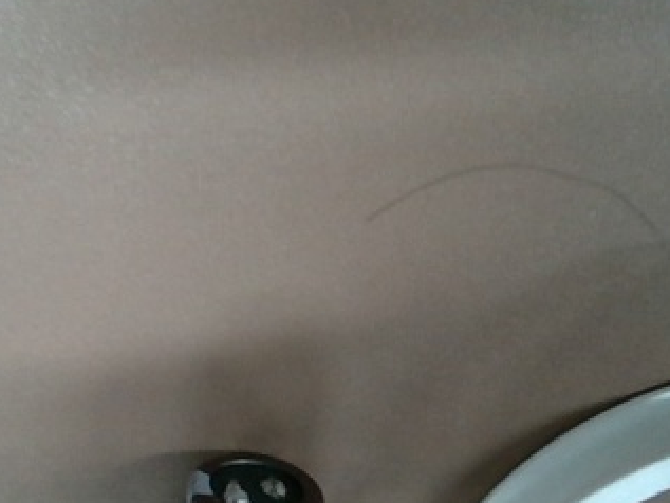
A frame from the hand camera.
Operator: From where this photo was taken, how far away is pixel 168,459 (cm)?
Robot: 18.7
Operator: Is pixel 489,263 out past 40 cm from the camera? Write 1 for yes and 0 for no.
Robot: 0
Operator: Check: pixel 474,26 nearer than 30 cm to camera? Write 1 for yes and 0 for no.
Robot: 1
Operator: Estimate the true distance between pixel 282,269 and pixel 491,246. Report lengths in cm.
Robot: 4.4
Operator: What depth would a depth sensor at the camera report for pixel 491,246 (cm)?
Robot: 17.6
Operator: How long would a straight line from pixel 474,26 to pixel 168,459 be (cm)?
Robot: 11.4
